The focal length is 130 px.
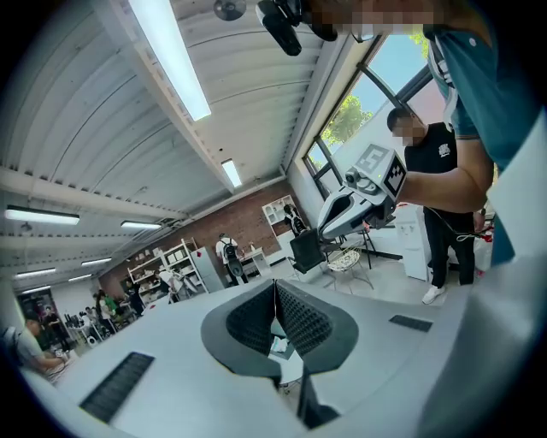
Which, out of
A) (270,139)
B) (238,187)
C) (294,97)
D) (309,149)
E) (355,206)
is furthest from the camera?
(238,187)

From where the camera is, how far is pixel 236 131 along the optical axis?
2.546 m

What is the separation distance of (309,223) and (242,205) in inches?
128.52

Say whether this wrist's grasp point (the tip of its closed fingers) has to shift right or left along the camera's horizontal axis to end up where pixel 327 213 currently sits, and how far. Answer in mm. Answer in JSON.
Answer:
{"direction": "right", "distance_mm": 109}

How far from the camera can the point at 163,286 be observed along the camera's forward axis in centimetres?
352.1

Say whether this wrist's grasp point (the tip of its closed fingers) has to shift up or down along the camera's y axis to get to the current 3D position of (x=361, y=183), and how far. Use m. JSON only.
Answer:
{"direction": "up", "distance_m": 0.115}

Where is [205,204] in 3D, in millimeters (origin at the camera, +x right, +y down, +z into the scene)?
(-3228, -540, 5603)

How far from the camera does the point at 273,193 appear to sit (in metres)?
5.961

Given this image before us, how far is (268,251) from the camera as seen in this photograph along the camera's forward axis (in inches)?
228.08

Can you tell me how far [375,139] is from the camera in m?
1.999

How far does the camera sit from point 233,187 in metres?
5.276

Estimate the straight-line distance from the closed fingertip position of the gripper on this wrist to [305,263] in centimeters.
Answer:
285.9

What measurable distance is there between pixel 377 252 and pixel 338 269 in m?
1.618

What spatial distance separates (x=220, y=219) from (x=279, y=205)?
271.6 cm

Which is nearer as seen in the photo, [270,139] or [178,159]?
[178,159]

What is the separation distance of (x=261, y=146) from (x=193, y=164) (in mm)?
1980

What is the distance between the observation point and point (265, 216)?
5.859 meters

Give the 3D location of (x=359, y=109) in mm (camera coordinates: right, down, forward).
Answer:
(1786, -2259, 1932)

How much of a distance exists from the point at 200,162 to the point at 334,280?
14.400 ft

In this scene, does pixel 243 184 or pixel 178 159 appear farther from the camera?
pixel 243 184

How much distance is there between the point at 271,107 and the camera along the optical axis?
2261mm

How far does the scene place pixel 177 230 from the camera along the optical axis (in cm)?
527.9

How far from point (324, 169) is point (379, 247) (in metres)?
2.867

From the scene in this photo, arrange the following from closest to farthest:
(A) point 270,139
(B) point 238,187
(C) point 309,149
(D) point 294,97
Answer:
(D) point 294,97, (A) point 270,139, (C) point 309,149, (B) point 238,187

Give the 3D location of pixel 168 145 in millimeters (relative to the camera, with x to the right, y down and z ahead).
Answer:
(-2055, -1375, 1899)

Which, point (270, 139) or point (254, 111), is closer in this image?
point (254, 111)

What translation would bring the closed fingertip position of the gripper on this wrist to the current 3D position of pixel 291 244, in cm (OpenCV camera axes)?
(34.0, 53.0, 252.7)
